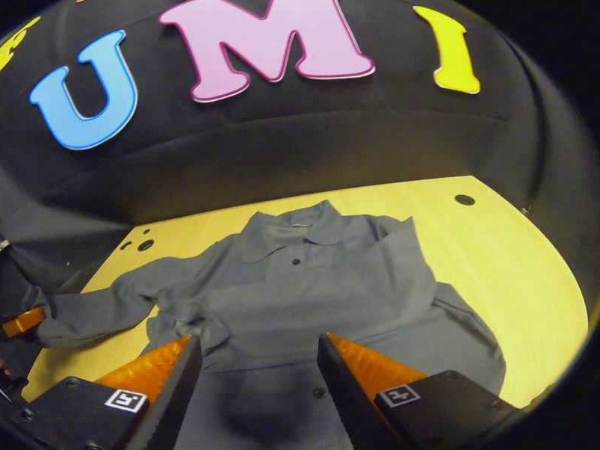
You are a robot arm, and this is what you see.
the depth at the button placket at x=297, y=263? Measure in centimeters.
roughly 39.8 centimeters
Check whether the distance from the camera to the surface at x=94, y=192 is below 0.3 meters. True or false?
false
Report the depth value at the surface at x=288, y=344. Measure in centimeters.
roughly 25.3 centimeters
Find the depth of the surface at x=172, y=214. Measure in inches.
roughly 22.8 inches
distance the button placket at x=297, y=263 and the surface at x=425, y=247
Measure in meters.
roughly 0.238 meters
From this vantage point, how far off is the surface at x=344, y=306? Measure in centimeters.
roughly 29.3 centimeters
